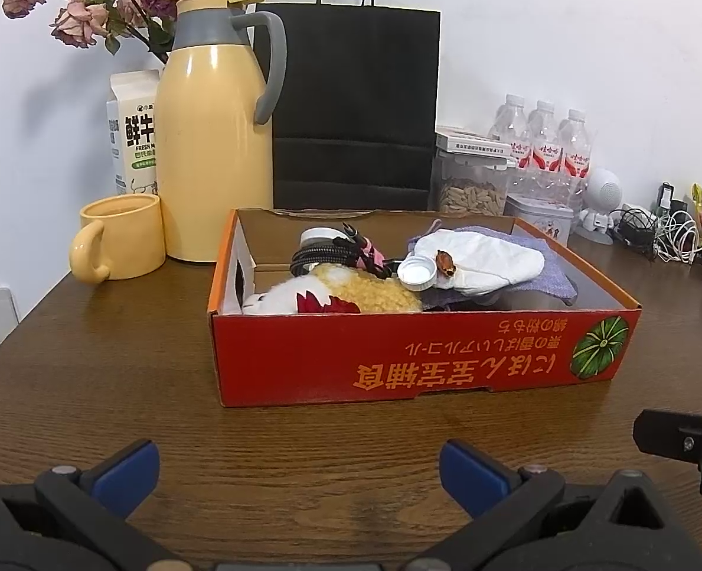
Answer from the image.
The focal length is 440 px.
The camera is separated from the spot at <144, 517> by 19.0 cm.
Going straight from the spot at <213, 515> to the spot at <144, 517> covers 3.8 cm.
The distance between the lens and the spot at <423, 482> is 23.2 cm.
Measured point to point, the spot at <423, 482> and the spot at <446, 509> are 2.2 cm apart.
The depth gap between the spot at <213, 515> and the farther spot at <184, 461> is 3.1 cm.
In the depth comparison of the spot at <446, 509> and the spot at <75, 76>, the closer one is the spot at <446, 509>.
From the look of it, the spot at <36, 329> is 34.2 cm from the camera.
